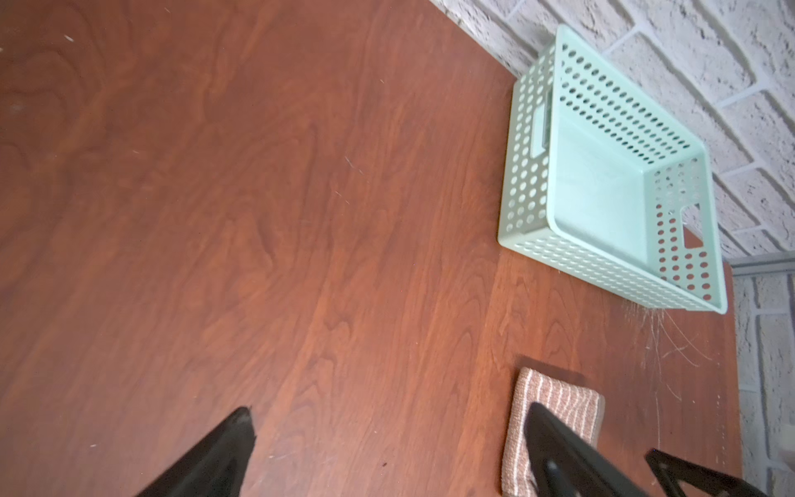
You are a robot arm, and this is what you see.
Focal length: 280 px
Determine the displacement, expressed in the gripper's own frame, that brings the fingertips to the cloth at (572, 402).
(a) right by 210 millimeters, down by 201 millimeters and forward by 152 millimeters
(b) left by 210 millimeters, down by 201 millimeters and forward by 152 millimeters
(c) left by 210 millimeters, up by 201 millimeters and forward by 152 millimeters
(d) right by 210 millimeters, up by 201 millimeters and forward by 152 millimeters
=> (a)
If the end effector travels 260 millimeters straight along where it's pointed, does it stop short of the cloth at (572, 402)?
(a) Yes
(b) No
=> (b)
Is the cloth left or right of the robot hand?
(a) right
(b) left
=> (a)
